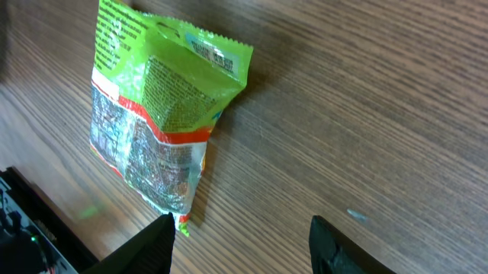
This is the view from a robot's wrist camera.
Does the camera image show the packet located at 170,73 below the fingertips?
No.
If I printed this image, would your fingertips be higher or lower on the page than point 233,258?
The fingertips are higher in the image.
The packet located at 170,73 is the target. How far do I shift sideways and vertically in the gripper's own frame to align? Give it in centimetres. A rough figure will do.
To center the packet located at 170,73 on the tool axis, the gripper moves 5 cm left and 4 cm up.
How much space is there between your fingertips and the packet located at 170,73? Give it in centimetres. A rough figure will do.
The gap from the gripper tips to the packet located at 170,73 is around 11 cm.
